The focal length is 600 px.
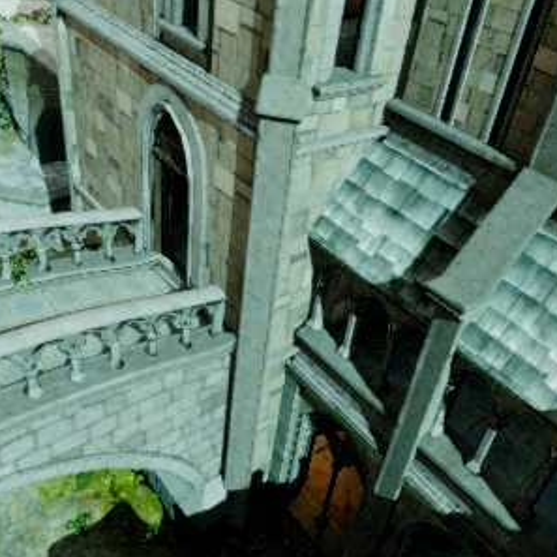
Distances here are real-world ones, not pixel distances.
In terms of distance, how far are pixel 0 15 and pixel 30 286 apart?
1887 centimetres

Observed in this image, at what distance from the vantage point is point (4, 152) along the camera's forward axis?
26.7 metres

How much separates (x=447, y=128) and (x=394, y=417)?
16.7 feet

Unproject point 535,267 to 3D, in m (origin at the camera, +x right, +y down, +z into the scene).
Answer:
(3.77, -0.17, 8.56)

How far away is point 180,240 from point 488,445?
26.9 ft

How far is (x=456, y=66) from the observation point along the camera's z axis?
9190mm

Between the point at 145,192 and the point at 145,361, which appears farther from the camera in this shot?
the point at 145,192

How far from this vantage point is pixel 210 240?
37.3 feet

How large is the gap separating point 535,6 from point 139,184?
834cm

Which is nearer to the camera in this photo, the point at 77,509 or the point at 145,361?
the point at 145,361

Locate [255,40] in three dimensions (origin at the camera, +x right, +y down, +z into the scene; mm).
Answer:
(-311, -3529, 8824)

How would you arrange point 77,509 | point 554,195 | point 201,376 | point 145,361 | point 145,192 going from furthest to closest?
point 77,509 > point 145,192 > point 201,376 > point 145,361 > point 554,195

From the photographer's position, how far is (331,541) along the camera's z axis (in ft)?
47.9

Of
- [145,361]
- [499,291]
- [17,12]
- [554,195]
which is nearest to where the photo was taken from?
[554,195]

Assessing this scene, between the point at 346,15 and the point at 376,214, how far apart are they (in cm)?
828

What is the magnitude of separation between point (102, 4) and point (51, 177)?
14473 millimetres

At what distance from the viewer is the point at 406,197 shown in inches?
394

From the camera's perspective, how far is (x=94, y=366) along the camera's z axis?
1023 centimetres

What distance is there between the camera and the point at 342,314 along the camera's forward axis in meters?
13.4

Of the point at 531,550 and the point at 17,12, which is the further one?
the point at 17,12

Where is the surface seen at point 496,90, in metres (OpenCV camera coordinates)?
(3.26, -2.80, 8.71)

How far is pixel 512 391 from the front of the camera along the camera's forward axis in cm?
829

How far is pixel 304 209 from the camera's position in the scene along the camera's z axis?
413 inches
